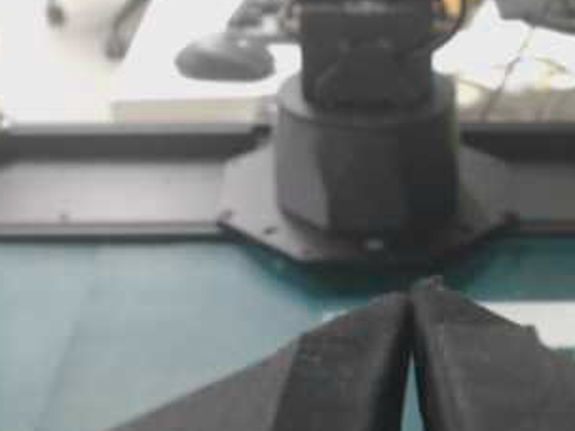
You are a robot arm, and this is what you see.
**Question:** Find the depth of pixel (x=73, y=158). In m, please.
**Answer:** 0.929 meters

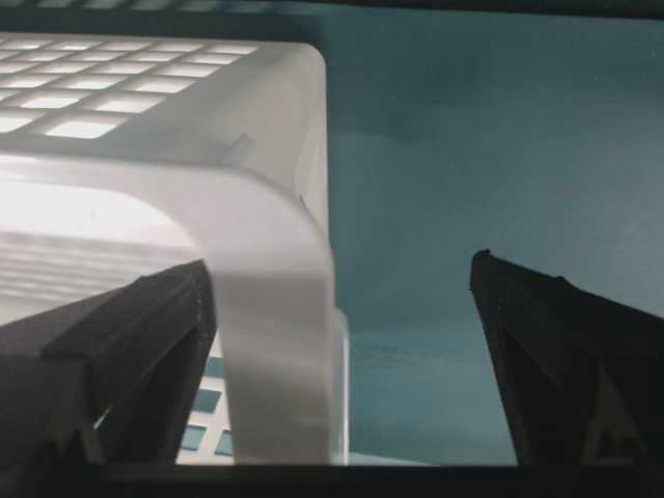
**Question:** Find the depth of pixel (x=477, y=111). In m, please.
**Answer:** 0.194 meters

